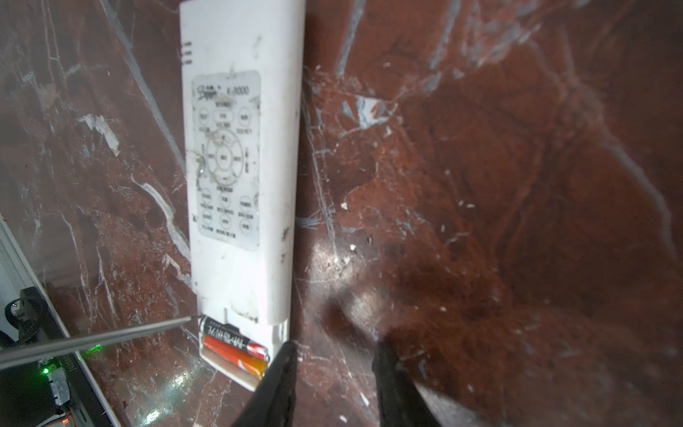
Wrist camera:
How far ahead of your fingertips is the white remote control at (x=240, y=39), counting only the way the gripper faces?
approximately 35 mm
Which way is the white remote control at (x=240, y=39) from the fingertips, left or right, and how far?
left by 29 mm
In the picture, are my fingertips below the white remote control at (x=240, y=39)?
yes
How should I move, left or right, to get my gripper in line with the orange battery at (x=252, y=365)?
left
